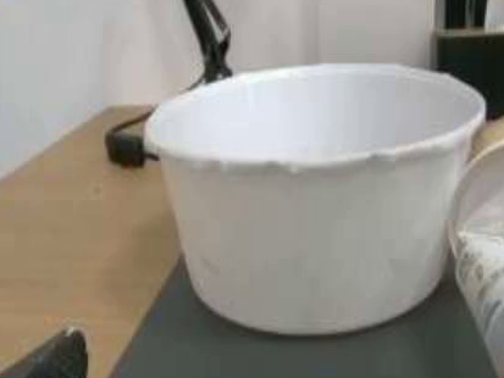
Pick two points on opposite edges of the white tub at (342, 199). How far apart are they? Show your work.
Real size: about 16.6 cm
Opposite edges: (170, 199), (449, 199)
Apparent size = 449 - 170 = 279 px
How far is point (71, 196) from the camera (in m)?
0.61
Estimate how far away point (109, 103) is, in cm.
90.3
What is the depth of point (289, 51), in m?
0.83
